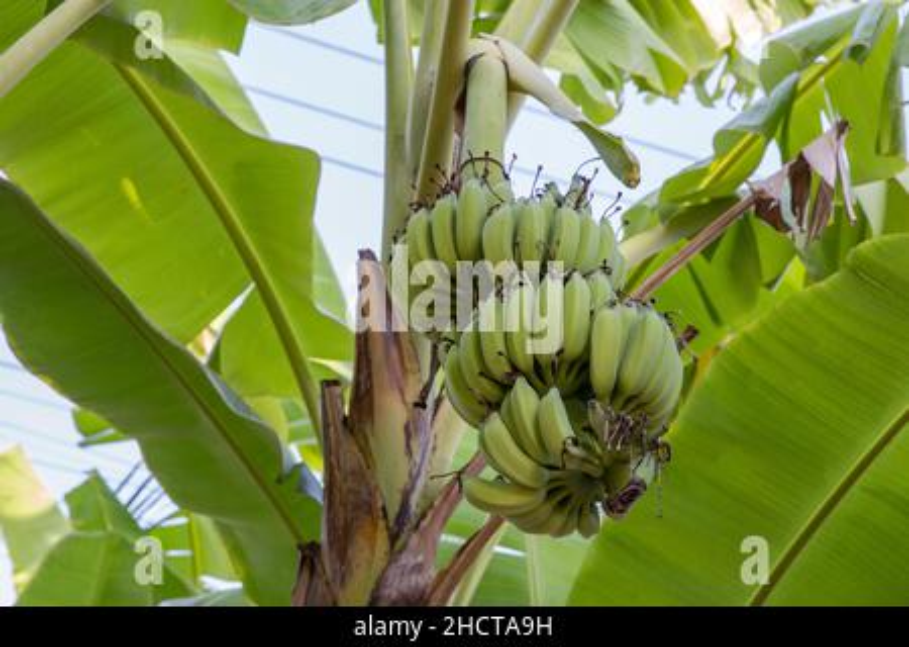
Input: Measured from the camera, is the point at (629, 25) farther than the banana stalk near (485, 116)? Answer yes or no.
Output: yes
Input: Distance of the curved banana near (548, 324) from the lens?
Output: 208 cm
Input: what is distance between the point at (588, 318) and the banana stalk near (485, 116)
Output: 38 cm
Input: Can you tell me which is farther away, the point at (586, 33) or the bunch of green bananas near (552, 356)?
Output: the point at (586, 33)
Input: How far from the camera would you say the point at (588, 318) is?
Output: 211 cm
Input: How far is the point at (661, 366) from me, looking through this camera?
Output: 210 cm
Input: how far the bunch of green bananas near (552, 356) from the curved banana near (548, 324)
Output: 4 cm
